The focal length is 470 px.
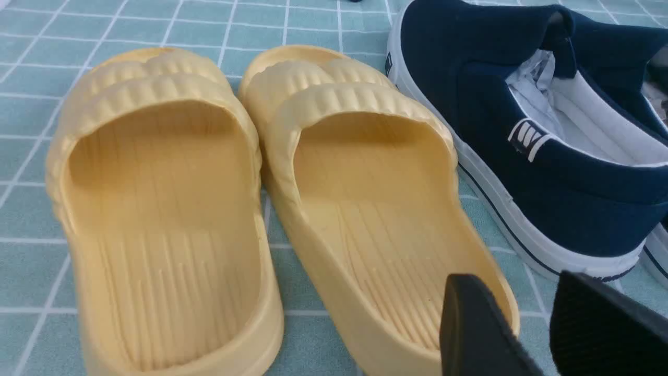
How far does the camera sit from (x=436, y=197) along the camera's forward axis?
0.253 meters

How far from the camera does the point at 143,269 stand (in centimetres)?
21.0

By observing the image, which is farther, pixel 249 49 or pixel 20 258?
pixel 249 49

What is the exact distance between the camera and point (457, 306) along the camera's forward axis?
10.0cm

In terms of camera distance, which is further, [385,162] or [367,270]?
[385,162]

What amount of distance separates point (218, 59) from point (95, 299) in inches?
8.79

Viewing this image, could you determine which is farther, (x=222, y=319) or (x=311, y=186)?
(x=311, y=186)

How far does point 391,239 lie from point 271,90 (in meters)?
0.105

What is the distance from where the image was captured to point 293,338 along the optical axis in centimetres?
21.5

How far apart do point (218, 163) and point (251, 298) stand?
84mm

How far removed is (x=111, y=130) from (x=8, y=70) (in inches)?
5.86

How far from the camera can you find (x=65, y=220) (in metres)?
0.203

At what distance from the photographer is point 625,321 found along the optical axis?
0.094 meters

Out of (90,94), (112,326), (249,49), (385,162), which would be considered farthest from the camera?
(249,49)

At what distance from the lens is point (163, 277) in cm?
20.9

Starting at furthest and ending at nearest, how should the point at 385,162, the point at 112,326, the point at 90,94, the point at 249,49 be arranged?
the point at 249,49 > the point at 385,162 > the point at 90,94 > the point at 112,326

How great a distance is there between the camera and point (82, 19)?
38.4 cm

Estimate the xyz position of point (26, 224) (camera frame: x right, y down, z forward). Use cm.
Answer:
(-15.9, 1.6, 24.3)

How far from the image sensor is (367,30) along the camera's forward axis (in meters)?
0.414

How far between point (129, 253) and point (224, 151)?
71mm

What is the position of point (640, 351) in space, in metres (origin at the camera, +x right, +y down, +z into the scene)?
(0.056, 0.029, 0.087)

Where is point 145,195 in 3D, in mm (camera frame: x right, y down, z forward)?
(-96, 1, 239)
